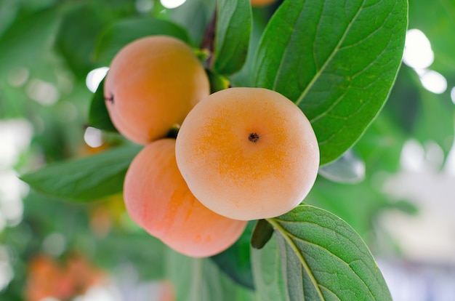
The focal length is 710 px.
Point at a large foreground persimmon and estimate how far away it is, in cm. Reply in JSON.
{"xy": [247, 153], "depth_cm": 31.8}
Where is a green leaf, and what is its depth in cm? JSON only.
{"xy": [84, 176], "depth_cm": 45.9}
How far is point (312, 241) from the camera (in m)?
0.355
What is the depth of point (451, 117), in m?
0.619
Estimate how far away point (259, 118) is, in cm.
32.3
